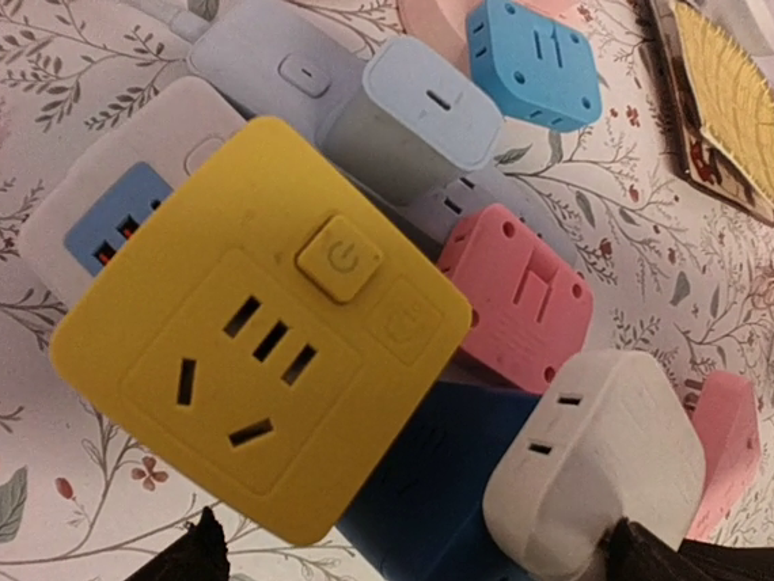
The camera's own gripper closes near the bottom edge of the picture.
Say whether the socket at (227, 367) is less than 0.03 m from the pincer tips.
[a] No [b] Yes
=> a
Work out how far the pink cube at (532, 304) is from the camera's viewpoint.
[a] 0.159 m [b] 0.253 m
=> a
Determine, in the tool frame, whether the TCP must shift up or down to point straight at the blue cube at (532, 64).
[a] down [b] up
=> b
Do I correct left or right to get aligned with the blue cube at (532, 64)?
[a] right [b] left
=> a
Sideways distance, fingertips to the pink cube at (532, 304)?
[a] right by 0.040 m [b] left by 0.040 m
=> a
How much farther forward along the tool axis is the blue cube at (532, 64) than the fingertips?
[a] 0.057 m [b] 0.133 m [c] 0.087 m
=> b
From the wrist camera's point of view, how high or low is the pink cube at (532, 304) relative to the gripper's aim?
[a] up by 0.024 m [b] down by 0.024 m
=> a
